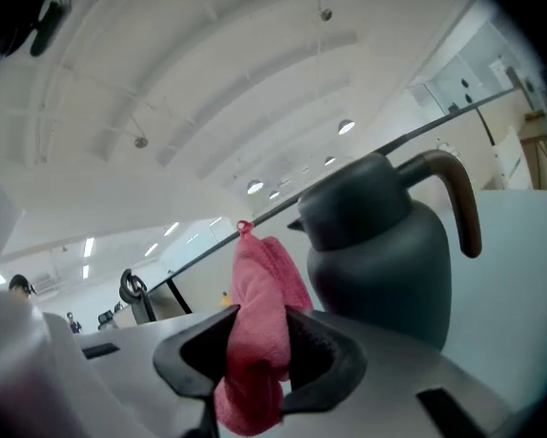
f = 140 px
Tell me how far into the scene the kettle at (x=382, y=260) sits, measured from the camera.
The kettle at (x=382, y=260) sits about 7.8 cm away.
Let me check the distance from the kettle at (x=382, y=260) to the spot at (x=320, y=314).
Somewhere around 5.2 cm.
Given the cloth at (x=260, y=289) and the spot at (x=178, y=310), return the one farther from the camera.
Probably the spot at (x=178, y=310).
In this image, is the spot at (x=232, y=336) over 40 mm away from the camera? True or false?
True.
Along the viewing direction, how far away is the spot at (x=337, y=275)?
Close to 9.5 cm.
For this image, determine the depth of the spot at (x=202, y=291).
The camera is 55.1 cm from the spot at (x=202, y=291).
